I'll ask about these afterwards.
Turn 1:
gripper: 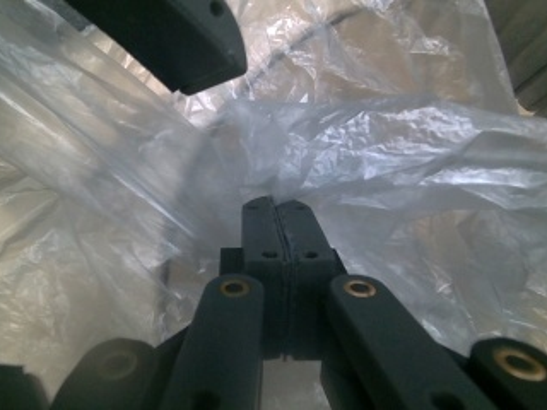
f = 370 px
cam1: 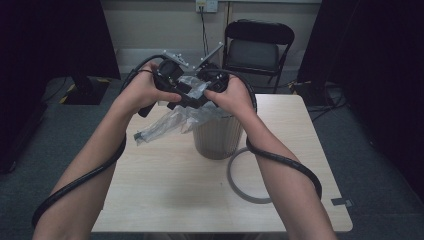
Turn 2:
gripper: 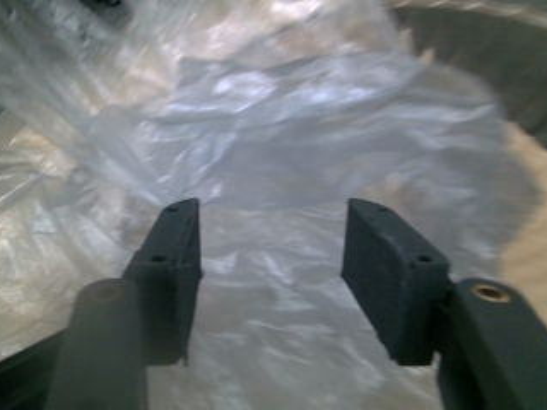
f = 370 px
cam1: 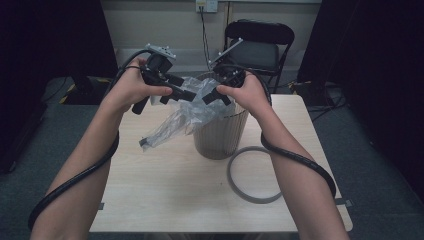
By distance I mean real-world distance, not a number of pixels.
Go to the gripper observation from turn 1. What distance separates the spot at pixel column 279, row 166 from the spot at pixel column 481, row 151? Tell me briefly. Looks like 8.9 cm.
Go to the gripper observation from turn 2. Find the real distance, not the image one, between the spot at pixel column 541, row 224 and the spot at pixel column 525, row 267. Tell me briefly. Approximately 4.7 cm.
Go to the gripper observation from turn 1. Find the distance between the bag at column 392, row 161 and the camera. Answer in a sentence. I'd estimate 15.7 cm.
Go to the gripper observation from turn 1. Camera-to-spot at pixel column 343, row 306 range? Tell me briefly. 6.7 cm from the camera.
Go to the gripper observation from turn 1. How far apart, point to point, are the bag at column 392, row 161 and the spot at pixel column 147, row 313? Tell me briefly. ~12.6 cm
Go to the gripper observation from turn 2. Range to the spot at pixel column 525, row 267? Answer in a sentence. It's roughly 36.8 cm from the lens.
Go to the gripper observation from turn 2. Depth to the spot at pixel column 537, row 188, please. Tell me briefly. About 39.4 cm.
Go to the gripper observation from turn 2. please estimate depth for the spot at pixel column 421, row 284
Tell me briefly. Approximately 7.5 cm.
